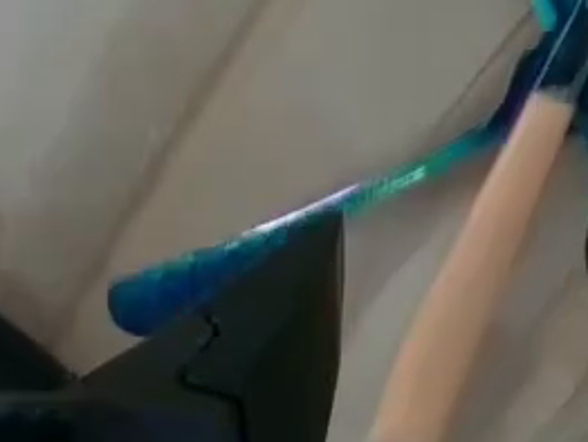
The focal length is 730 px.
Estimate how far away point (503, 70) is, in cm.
17.5
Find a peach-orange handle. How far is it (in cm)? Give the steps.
Position in the image: (423, 384)
Endpoints: (442, 265), (502, 289)
Size in pixels = sqrt((502 - 442)^2 + (289 - 265)^2) = 65 px
Real size ≈ 1.6 cm
Distance from the camera = focal length * real size / size in pixels = 730 * 1.6 / 65 = 18.0 cm
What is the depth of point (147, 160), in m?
0.209
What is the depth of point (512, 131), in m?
0.173
